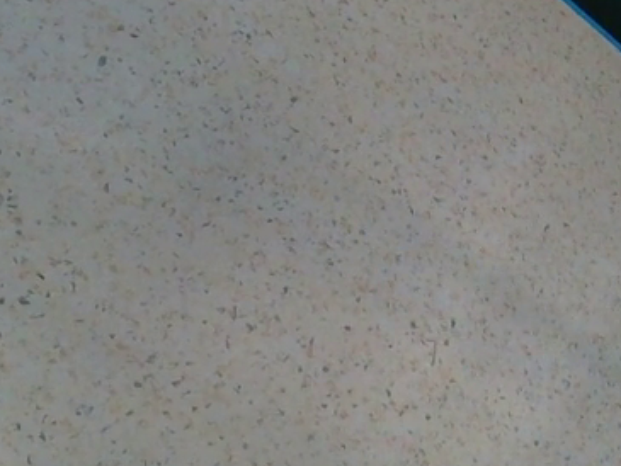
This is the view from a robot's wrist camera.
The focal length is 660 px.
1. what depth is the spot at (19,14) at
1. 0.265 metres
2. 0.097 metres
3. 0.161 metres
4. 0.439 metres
1
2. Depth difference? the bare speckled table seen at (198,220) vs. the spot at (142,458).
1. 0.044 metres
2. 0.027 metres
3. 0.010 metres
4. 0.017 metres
1
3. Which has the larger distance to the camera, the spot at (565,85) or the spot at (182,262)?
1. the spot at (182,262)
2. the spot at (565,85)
2
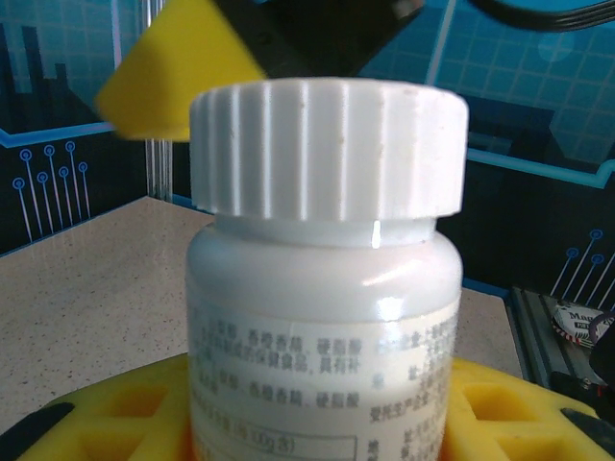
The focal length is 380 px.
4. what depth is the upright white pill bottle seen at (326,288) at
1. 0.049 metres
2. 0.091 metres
1
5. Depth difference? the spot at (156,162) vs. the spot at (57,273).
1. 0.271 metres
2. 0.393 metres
1
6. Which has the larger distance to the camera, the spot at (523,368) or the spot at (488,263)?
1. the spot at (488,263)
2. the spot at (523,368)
1
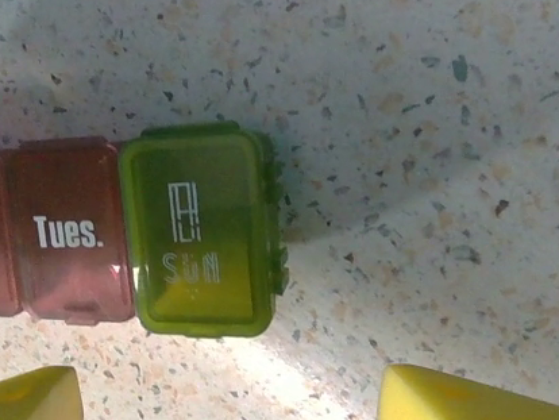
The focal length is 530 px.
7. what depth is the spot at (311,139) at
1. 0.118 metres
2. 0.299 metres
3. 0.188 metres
1
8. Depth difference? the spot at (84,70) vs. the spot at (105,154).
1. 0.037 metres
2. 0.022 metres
2
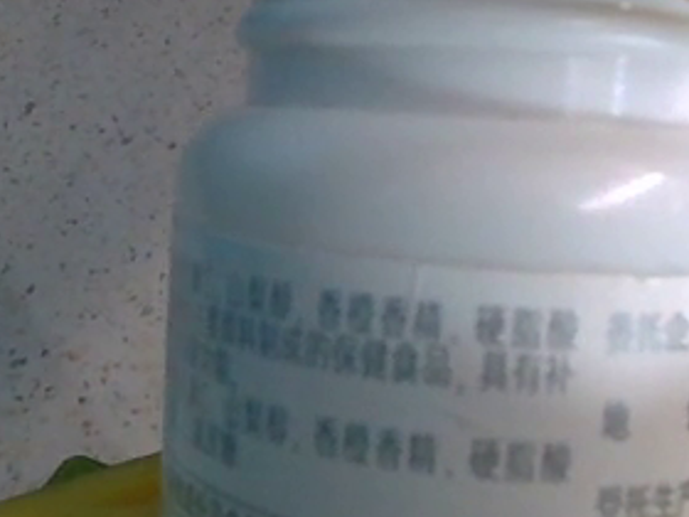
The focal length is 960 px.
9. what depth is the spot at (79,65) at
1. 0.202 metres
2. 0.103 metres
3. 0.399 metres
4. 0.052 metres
3
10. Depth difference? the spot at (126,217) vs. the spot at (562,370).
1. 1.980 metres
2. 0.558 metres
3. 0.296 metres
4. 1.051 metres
3
